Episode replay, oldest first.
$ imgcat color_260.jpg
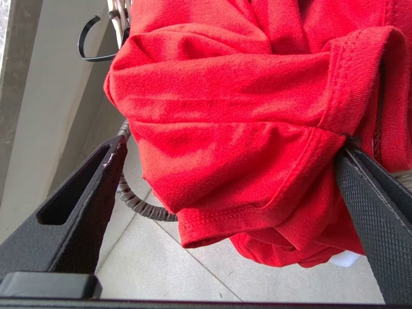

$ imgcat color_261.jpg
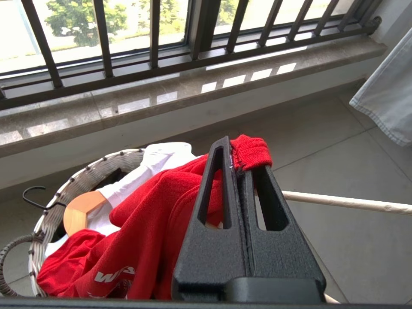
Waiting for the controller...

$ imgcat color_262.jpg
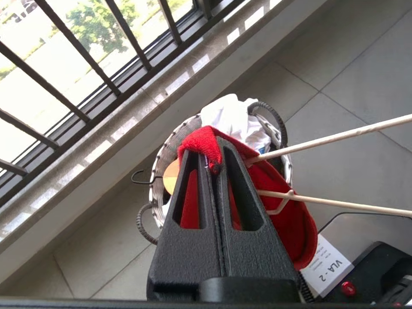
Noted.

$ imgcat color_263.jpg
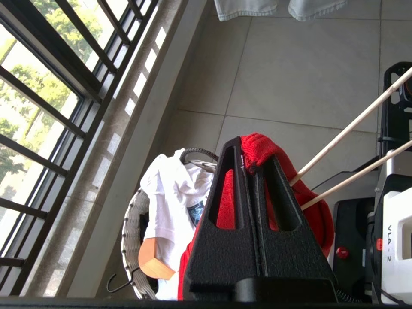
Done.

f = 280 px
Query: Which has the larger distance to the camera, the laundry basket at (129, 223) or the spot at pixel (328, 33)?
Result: the spot at pixel (328, 33)
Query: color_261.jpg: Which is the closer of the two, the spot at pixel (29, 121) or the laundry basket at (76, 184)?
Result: the laundry basket at (76, 184)
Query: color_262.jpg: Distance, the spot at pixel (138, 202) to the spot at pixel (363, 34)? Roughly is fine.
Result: 44 inches
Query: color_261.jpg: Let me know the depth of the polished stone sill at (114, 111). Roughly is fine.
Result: 31 inches
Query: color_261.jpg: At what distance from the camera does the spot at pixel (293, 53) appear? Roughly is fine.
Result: 42 inches
